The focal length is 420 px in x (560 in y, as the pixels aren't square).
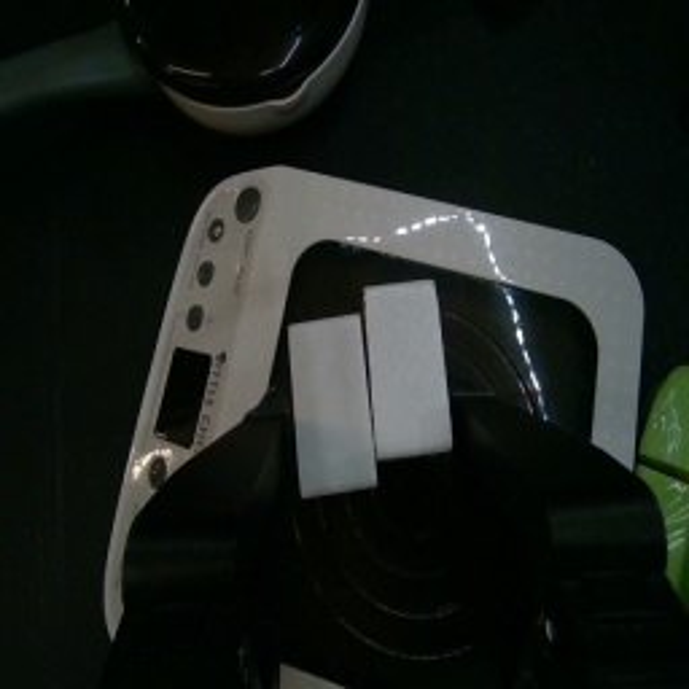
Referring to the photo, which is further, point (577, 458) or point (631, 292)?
point (631, 292)

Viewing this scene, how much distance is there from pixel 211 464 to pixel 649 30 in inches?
9.85

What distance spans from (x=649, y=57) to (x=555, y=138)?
5.8 cm

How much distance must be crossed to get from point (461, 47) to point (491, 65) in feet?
0.055

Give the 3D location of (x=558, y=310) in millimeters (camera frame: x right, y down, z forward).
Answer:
(79, -9, 156)

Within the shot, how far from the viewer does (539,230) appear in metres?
0.161

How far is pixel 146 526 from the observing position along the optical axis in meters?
0.072

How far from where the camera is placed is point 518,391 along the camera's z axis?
0.153 metres

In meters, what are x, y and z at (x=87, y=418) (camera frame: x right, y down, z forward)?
(-0.118, 0.026, 0.190)

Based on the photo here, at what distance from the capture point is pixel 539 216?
0.622 ft

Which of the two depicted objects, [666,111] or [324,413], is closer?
[324,413]

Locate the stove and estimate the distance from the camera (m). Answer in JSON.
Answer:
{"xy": [496, 313], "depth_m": 0.158}

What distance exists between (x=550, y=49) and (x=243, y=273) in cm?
17.1

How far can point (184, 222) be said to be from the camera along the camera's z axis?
0.673 feet

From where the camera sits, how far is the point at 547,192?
19.2cm

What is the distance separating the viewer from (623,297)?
6.02 inches

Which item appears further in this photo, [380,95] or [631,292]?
[380,95]

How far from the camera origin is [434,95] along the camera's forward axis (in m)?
0.207
